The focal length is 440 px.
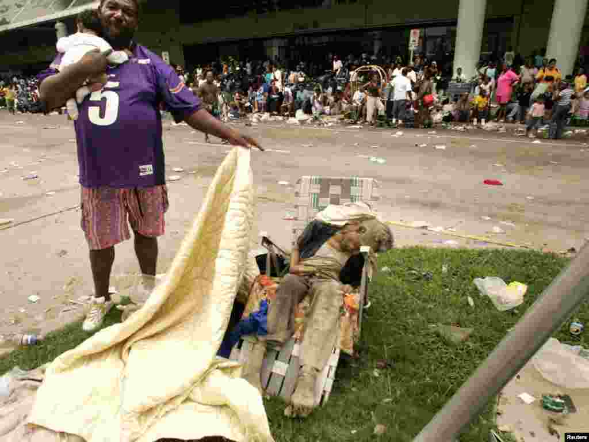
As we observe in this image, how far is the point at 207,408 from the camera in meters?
2.08

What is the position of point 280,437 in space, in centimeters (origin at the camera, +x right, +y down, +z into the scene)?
(-7, 109, 221)

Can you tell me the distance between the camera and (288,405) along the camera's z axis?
7.80 feet

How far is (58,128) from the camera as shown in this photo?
1527cm

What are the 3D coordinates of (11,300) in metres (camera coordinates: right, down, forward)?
(-2.30, 0.64, 3.55)

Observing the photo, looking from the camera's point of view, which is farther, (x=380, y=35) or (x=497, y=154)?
(x=380, y=35)

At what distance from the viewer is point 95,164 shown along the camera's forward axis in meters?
2.58

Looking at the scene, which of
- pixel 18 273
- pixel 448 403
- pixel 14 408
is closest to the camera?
pixel 448 403

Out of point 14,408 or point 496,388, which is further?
point 14,408

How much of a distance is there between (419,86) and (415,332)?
41.6 ft

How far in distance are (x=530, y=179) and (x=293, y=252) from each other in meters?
5.37

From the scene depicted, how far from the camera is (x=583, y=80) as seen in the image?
13.0 m

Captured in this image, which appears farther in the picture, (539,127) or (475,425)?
(539,127)

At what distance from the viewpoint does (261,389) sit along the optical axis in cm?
245

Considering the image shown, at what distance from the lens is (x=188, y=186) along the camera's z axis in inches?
267

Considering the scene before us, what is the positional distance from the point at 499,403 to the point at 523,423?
0.16 meters

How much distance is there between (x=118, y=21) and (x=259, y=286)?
1.76 metres

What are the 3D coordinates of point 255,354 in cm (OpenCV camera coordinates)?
(-22, 76, 250)

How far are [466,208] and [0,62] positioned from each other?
53.3 meters

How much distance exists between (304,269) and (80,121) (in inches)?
64.1

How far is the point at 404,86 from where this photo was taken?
13.2 m

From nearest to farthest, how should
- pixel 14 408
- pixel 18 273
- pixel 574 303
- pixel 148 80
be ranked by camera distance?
pixel 574 303
pixel 14 408
pixel 148 80
pixel 18 273

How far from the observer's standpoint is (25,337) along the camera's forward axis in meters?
2.97
